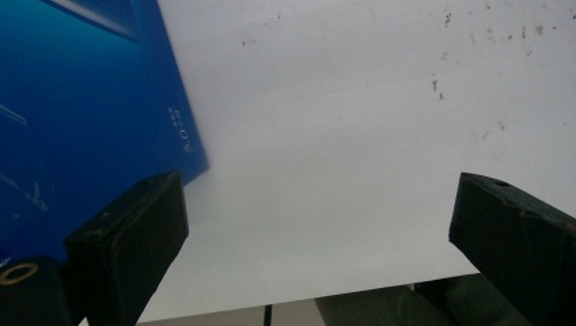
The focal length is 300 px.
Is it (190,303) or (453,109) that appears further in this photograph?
(190,303)

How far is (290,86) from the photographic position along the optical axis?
0.224 m

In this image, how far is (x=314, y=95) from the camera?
0.224 metres

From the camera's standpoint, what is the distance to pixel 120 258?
63 mm

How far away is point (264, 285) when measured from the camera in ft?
0.867

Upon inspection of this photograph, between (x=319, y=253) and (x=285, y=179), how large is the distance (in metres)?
0.071

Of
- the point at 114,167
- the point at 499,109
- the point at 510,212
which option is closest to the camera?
the point at 510,212

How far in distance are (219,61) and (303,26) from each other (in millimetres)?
68

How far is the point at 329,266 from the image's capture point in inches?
10.07

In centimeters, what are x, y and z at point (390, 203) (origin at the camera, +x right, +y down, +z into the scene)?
(8.3, 3.2, 23.9)

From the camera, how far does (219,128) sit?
235mm

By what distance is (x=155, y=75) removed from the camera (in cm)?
18.6

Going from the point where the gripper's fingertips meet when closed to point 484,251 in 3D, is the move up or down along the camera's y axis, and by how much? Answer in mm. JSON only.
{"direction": "down", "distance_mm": 17}

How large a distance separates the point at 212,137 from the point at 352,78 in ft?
0.388

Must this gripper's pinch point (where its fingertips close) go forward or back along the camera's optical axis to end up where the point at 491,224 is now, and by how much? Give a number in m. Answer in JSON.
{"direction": "back", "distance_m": 0.035}

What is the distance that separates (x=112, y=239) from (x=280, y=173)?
182 millimetres

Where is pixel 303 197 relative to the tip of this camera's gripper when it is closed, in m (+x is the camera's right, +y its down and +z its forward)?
(0.003, 0.021, 0.130)

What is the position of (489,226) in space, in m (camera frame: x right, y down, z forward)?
(0.054, 0.017, 0.079)

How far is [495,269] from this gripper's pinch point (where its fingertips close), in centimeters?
6.1

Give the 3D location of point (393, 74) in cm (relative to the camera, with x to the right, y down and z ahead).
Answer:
(7.7, -6.6, 21.7)

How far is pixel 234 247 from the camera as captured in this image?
0.258 m

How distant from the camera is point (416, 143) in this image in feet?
0.745

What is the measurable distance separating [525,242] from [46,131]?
14.6 centimetres

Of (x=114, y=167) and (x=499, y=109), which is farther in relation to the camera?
(x=499, y=109)

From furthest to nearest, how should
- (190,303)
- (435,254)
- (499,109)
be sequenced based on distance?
(190,303)
(435,254)
(499,109)

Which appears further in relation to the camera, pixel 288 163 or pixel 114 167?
pixel 288 163

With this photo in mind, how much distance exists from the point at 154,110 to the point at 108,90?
38mm
